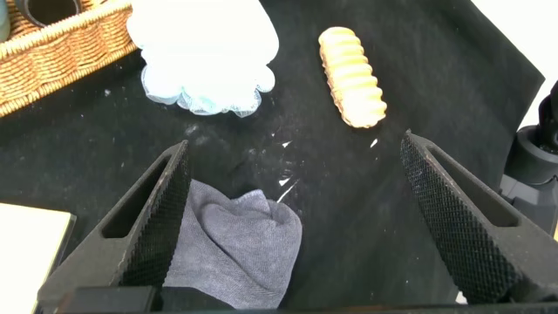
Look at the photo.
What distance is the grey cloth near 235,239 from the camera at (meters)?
Approx. 0.223 m
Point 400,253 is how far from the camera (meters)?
Approx. 0.332 m
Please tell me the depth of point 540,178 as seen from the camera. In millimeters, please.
Approx. 476 mm
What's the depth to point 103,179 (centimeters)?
Approx. 25.0 cm
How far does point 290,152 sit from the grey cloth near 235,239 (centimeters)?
Approx. 13.5 cm
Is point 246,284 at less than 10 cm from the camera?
No
